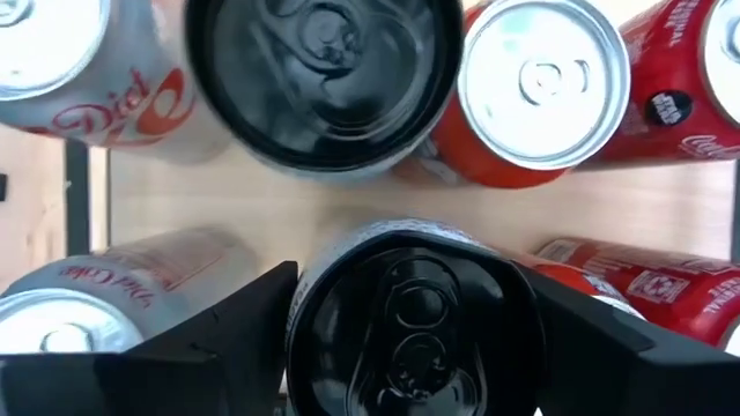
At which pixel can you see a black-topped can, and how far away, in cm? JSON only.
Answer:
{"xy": [398, 329], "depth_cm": 7.7}

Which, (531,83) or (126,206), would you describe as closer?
(531,83)

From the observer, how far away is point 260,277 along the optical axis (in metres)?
0.09

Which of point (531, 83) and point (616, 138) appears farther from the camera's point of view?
point (616, 138)

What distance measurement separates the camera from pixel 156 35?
11.6 cm

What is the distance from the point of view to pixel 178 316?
118 mm

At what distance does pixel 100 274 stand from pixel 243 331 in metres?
0.07

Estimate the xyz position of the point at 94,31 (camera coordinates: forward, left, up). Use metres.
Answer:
(0.100, 0.074, 0.048)

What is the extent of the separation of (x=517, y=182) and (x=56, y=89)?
5.43 inches

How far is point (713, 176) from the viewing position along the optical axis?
9.88 inches

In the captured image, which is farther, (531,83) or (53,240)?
(53,240)

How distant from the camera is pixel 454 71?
7.5 cm

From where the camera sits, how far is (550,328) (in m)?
0.08

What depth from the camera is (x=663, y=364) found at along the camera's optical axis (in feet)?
0.17

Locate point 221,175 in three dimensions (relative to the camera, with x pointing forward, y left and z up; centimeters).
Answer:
(22.2, 8.6, 2.1)

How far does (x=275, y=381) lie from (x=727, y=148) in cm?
16.3

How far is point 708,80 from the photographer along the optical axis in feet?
0.39

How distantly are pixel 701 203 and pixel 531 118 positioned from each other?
22.4 centimetres
